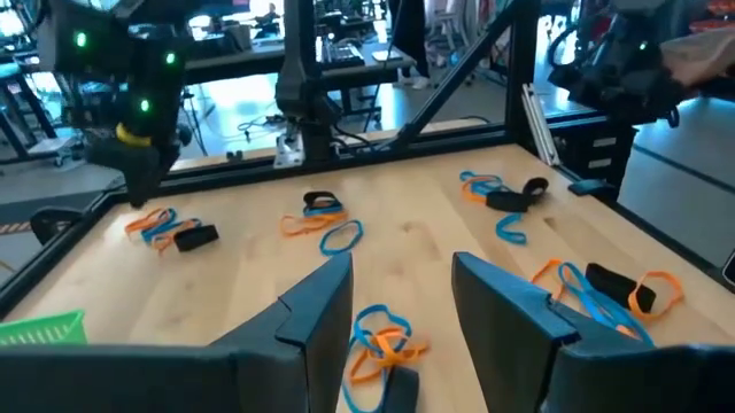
Is the green basket at (57,328) less than 20 cm from where the fingers end?
no
